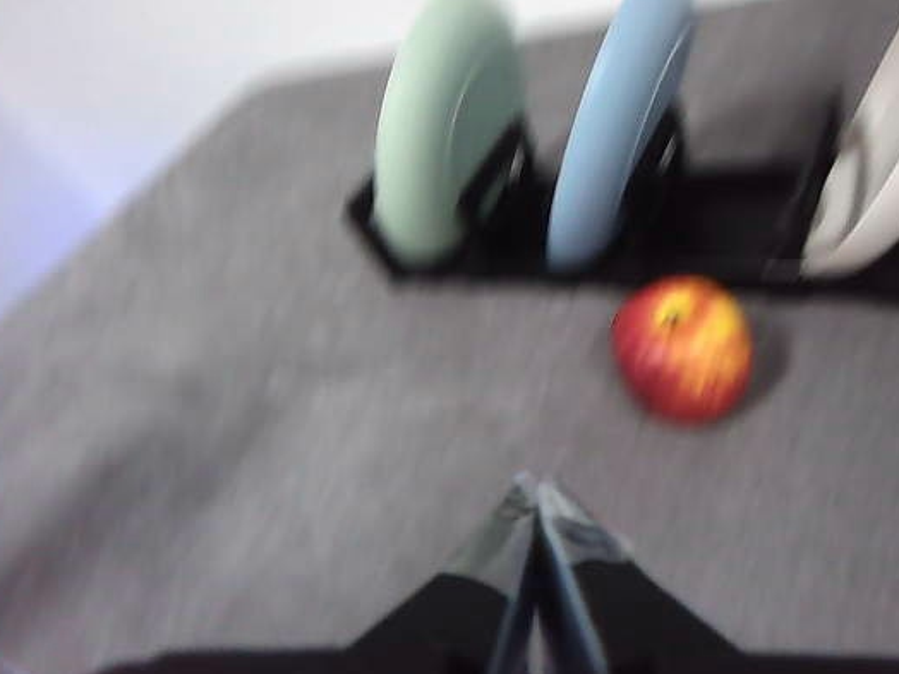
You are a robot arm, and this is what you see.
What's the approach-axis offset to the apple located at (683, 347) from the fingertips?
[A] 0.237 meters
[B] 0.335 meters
A

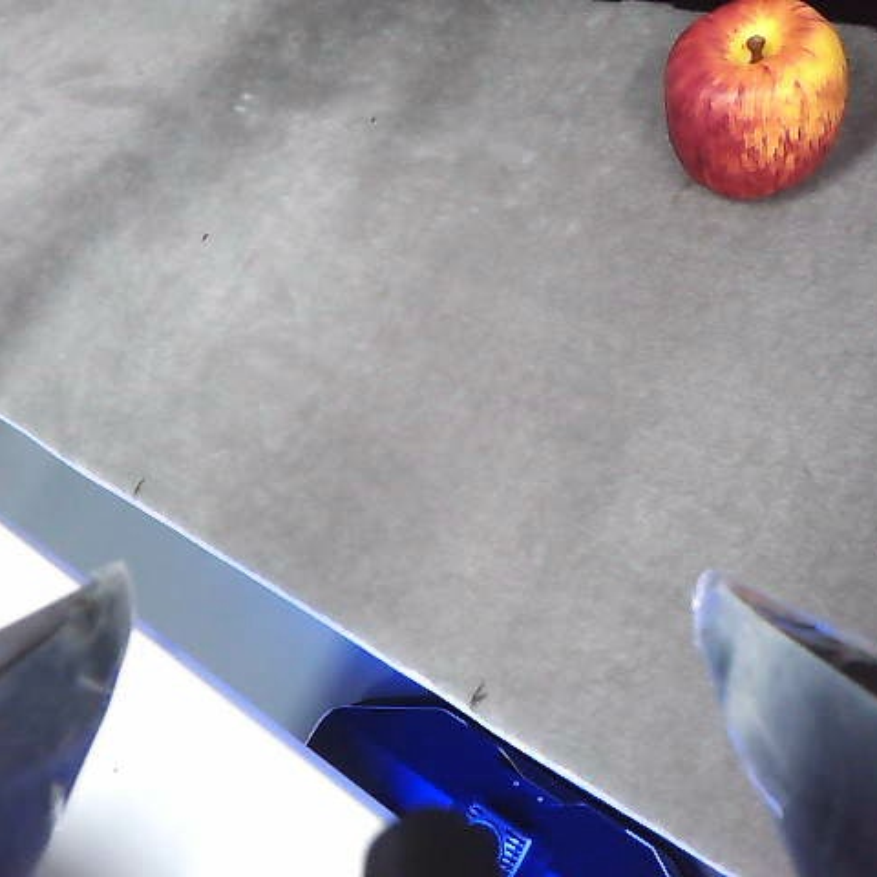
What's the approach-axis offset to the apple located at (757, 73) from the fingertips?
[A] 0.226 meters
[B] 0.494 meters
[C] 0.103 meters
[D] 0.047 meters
A

